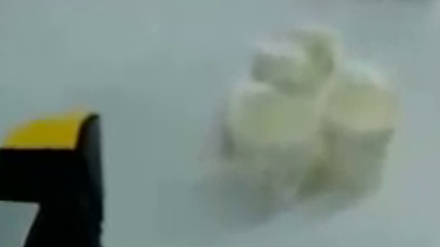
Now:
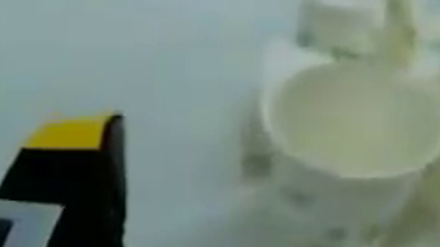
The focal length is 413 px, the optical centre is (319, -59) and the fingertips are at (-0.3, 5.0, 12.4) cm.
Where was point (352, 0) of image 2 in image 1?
[285, 50]
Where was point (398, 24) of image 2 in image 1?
[321, 65]
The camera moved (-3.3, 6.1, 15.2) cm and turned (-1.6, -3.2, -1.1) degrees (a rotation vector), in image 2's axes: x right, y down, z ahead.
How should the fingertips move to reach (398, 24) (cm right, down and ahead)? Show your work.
Match in image 1: (321, 65)
Lens distortion: small
With the camera's turn undone = (321, 65) rotated by (1.6, 3.2, 1.1) degrees = (342, 53)
Shift in x = 342 - 398 = -56 px
Pixels from centre = 342 - 319 = 23 px
Depth = (focal length * move right - pixels from centre * move ahead) / shift = (413 * (-3.3) - 23 * 15.2) / (-56) = (-1362.9 - 349.6) / (-56) = -1712.5 / (-56) = 30.6 cm
Right of the camera: about 6.0 cm
Down from the camera: about 6.2 cm
From the fingertips = (right, down, depth) - fingertips = (6.0, 6.2, 30.6) - (-0.3, 5.0, 12.4) = (6.3, 1.2, 18.2) cm
Is that point where the fingertips would close? no
